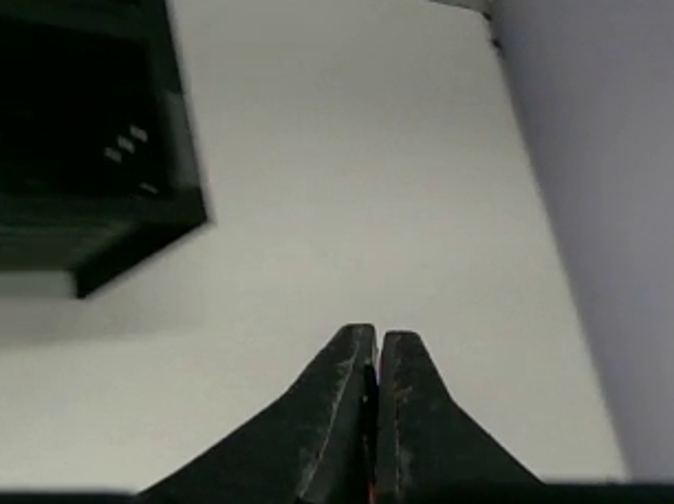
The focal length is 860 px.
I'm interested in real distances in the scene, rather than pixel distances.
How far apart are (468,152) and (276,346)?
11.02 inches

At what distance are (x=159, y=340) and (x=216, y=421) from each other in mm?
57

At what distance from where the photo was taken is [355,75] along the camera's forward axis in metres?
0.670

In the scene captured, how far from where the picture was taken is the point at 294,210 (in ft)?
1.925

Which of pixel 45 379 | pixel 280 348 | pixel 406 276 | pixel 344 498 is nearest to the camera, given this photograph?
pixel 344 498

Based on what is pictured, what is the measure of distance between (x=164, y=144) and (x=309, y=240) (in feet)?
0.723

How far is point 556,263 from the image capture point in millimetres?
761

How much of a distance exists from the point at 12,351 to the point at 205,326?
11.2 centimetres

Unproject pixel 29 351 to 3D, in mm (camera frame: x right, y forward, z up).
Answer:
(-154, 447, -50)

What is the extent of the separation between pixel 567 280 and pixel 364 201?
0.776 feet

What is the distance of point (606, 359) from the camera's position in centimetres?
79.3

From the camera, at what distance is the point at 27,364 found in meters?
0.444

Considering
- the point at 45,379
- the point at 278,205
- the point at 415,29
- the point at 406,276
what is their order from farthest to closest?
the point at 415,29 > the point at 406,276 > the point at 278,205 > the point at 45,379

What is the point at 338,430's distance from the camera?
9.6 centimetres

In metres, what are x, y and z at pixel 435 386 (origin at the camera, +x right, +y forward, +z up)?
(0.013, 0.112, -0.018)

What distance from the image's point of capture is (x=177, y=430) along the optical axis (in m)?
0.482

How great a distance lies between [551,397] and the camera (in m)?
0.698

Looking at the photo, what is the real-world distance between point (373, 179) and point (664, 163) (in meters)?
0.280

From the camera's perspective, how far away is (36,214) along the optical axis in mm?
333

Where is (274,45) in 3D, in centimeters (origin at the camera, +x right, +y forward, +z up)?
(-4.4, 62.5, 14.9)

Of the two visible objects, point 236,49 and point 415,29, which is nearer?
point 236,49

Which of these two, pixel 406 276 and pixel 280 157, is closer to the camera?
pixel 280 157

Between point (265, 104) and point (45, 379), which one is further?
point (265, 104)
